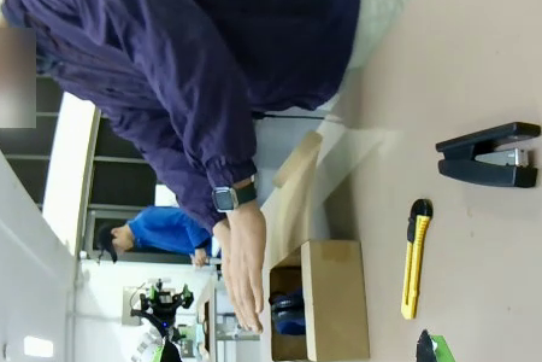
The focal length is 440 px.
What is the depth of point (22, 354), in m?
3.443
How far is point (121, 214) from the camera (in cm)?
625.1
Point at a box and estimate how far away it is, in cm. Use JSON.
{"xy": [328, 268], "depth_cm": 64.7}
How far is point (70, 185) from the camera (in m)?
6.058
